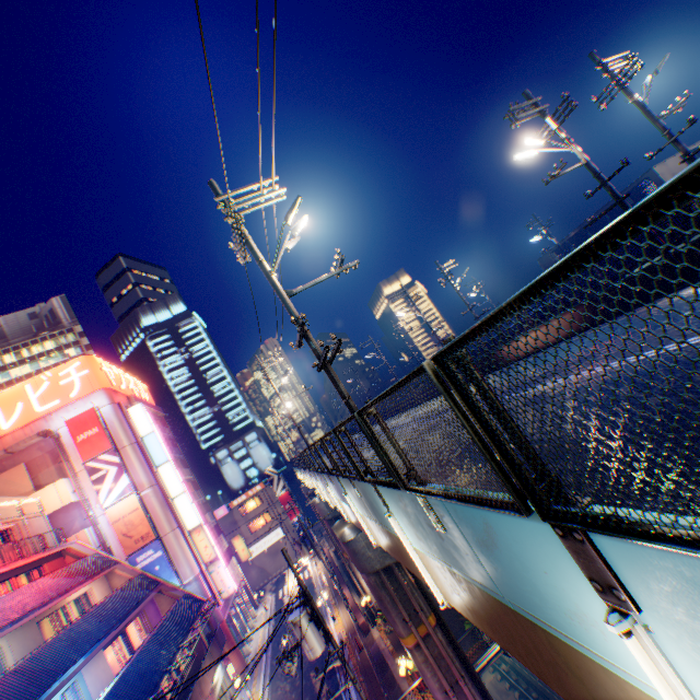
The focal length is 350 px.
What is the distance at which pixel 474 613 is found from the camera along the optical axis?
5250 mm

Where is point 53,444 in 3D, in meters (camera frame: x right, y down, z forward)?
(-27.39, 8.73, 32.28)

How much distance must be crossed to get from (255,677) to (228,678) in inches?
123

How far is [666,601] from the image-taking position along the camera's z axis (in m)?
1.77

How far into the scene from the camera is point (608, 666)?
2.63 m

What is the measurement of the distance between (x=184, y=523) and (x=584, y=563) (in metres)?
40.3

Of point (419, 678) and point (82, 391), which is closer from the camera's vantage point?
point (419, 678)

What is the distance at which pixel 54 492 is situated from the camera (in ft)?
94.8

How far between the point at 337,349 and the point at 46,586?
1011 inches

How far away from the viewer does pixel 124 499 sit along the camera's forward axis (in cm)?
3120

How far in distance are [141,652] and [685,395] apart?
26785 mm

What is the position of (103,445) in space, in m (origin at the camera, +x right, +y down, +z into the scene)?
(-22.68, 8.80, 32.19)

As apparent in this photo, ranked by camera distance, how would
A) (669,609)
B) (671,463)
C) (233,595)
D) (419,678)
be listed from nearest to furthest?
(669,609) → (671,463) → (419,678) → (233,595)

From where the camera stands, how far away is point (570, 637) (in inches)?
113

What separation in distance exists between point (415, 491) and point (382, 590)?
486 inches

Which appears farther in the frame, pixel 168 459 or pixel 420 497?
pixel 168 459

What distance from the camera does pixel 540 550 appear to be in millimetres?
2594

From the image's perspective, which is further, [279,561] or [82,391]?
[279,561]

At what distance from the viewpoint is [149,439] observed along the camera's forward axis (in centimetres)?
3538

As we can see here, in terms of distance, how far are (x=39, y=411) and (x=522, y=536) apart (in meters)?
43.0

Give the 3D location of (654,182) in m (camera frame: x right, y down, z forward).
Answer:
(29.48, -16.25, 33.88)

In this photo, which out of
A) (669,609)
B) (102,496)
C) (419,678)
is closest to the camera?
(669,609)

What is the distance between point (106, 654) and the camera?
19.5 meters
